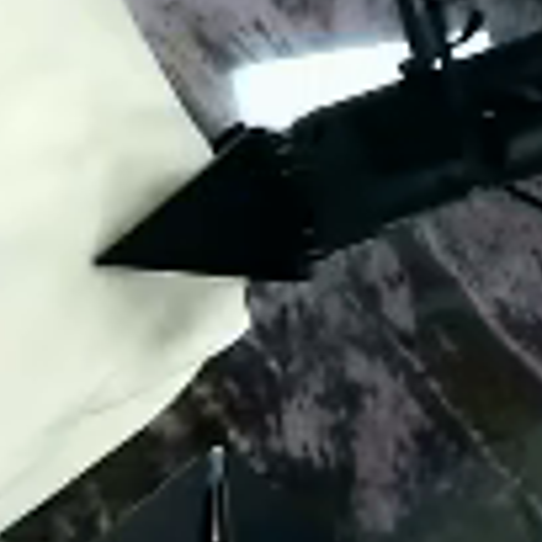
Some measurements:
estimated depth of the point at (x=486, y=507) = 0.76 m
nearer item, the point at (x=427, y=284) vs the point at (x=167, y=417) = The point at (x=167, y=417)
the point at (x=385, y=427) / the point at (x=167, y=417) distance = 0.16 m
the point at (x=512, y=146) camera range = 0.53 m
